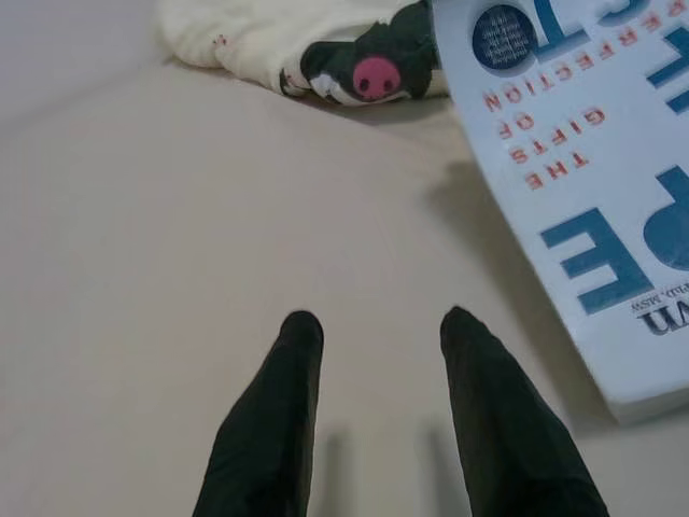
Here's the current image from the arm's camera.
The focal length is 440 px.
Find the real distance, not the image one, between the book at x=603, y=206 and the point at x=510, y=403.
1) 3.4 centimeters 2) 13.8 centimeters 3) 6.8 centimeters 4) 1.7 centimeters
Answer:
2) 13.8 centimeters
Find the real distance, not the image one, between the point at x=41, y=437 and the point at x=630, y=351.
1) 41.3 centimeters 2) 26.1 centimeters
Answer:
2) 26.1 centimeters
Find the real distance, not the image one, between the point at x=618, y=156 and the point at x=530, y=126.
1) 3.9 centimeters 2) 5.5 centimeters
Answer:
1) 3.9 centimeters
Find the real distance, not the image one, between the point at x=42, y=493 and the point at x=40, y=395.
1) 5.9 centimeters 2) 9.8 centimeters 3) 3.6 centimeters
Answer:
1) 5.9 centimeters
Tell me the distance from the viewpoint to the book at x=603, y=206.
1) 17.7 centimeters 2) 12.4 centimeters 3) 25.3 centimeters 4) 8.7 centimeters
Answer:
1) 17.7 centimeters
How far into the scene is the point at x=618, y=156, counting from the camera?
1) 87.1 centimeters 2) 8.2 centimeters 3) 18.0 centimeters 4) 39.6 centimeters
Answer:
3) 18.0 centimeters
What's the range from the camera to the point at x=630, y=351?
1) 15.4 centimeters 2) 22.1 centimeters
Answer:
1) 15.4 centimeters
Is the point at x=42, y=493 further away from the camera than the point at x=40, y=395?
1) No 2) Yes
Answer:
1) No
